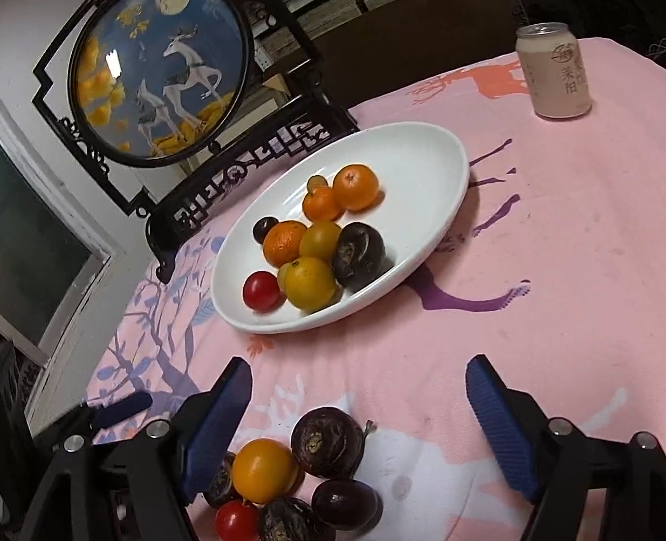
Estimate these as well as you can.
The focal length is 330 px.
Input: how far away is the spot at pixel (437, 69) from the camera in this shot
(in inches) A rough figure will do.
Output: ~35 inches
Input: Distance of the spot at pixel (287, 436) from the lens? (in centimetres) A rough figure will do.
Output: ~19 centimetres
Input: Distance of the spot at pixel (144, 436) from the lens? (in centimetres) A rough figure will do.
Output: ~7 centimetres
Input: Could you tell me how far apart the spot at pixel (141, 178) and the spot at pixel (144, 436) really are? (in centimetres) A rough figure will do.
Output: ~154 centimetres
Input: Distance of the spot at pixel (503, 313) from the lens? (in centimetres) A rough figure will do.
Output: ~16 centimetres
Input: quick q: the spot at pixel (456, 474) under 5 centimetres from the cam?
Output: nope
